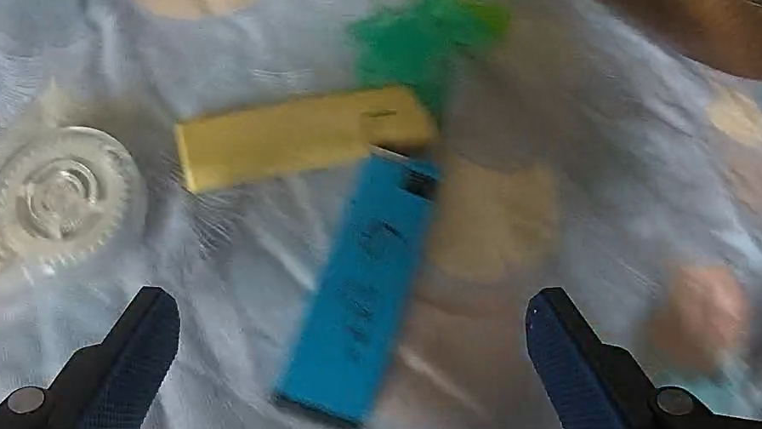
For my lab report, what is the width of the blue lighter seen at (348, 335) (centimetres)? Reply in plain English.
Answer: The true width of the blue lighter seen at (348, 335) is 2.4 centimetres.
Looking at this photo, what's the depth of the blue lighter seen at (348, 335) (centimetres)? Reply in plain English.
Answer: The z-distance from the camera to the blue lighter seen at (348, 335) is 13.0 centimetres.
